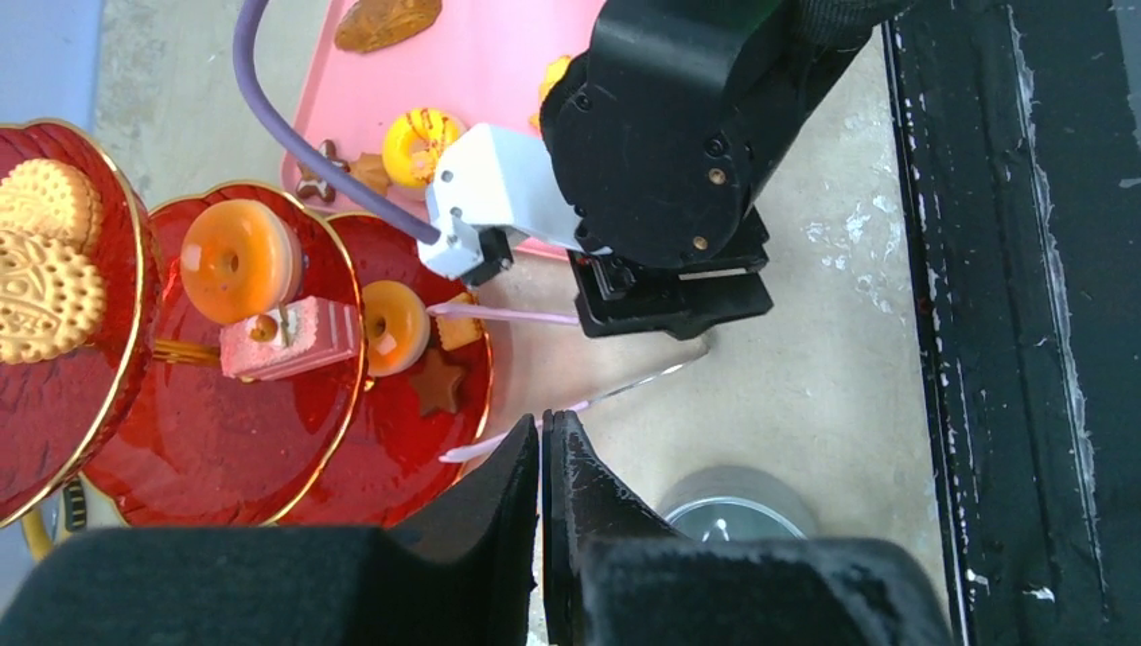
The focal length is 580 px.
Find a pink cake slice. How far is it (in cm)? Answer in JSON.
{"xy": [289, 338], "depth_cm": 28.2}
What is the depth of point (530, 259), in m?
0.419
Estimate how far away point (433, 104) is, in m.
0.454
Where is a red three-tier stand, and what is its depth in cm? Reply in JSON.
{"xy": [203, 431], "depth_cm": 33.0}
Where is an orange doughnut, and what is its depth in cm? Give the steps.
Position in the image: (240, 260)
Edge pixels: (183, 284), (293, 233)
Size in the image = √((293 - 183)² + (284 - 233)²) = 121 px
True size ≈ 6.8 cm
Distance = focal length × true size / size in the image = 580 × 6.8 / 121 = 32.6 cm
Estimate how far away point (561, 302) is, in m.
0.408
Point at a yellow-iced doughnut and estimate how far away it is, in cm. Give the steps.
Position in the image: (420, 147)
Edge pixels: (391, 181), (439, 110)
Size in the image = √((439 - 391)² + (181 - 110)²) = 86 px
True size ≈ 6.2 cm
Distance = focal length × true size / size in the image = 580 × 6.2 / 86 = 41.8 cm
